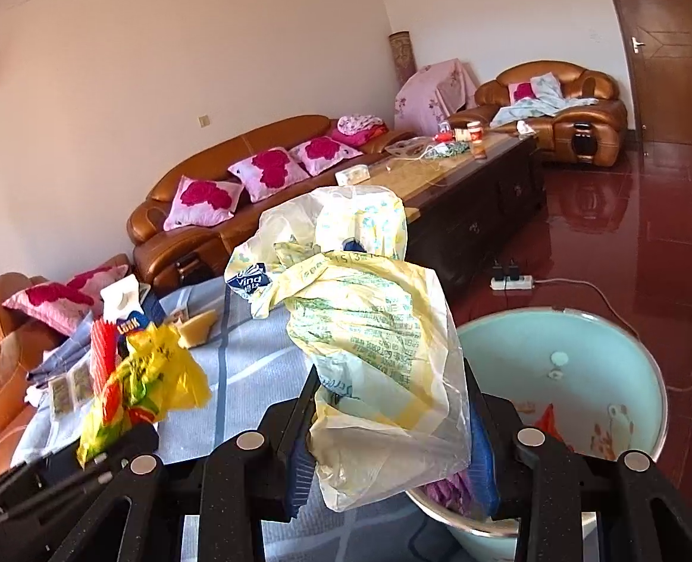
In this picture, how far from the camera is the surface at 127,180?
2.40 m.

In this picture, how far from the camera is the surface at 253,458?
0.07 m.

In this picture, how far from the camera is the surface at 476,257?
1.42 m.

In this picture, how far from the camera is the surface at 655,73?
2.03 m.

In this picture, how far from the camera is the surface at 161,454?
0.30 m.

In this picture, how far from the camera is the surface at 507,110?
2.47 m.

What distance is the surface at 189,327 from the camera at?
0.44 m.

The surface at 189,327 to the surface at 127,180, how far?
2.60 m.

